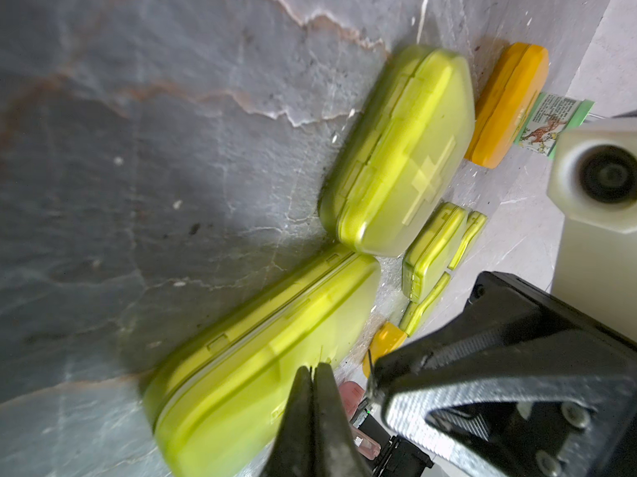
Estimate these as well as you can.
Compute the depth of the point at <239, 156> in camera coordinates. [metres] 0.066 metres
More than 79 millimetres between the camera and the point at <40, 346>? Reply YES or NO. NO
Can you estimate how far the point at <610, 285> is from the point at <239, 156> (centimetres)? 14.3 centimetres
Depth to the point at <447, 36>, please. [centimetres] 10.9 centimetres
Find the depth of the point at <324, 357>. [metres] 0.117 metres
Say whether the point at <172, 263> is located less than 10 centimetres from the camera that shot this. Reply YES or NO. YES
